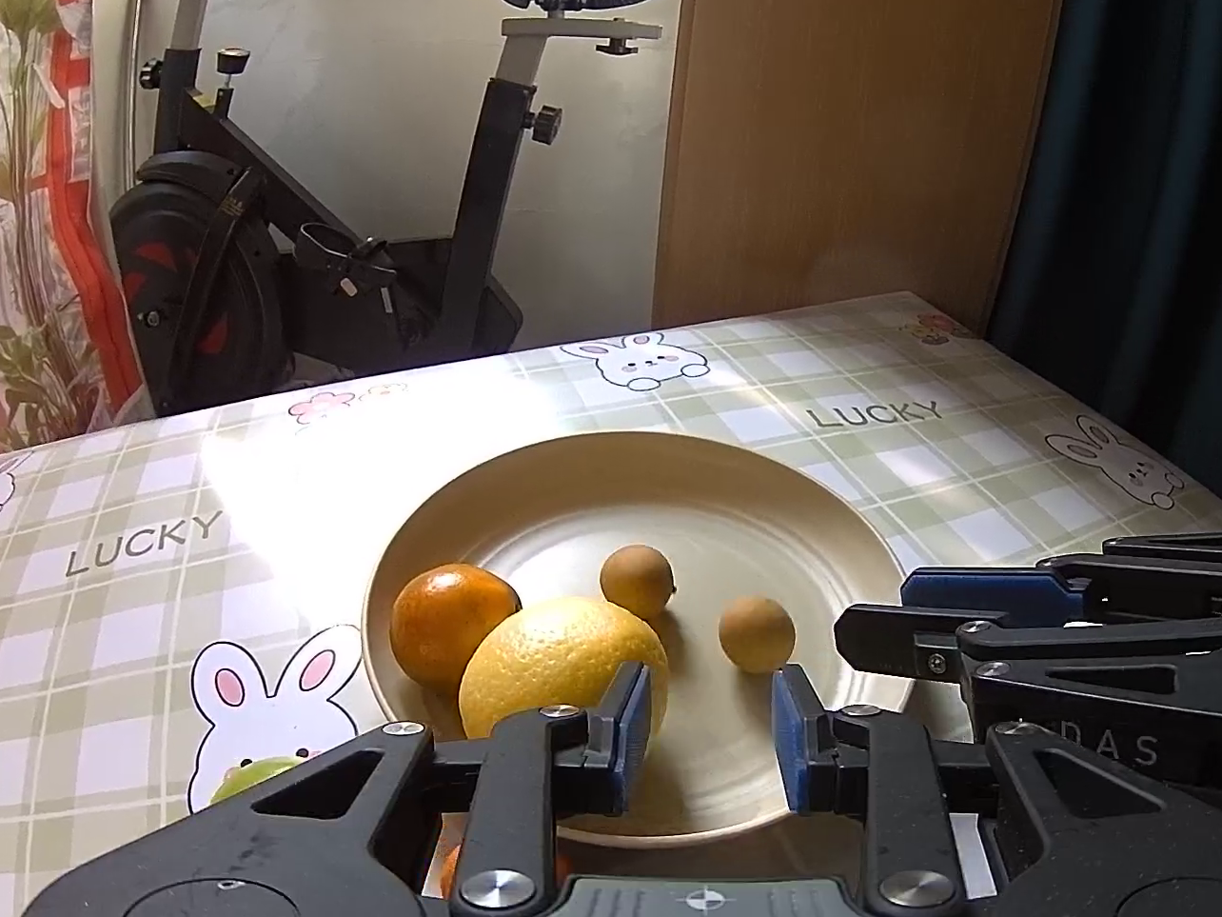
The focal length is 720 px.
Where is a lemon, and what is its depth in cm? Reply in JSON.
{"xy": [555, 651], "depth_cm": 17.8}
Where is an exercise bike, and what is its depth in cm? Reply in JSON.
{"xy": [243, 273], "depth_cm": 88.3}
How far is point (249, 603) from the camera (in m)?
0.25
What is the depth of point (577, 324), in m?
1.37
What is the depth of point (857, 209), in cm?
56.4
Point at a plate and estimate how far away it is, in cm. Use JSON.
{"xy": [539, 514], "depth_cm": 29.3}
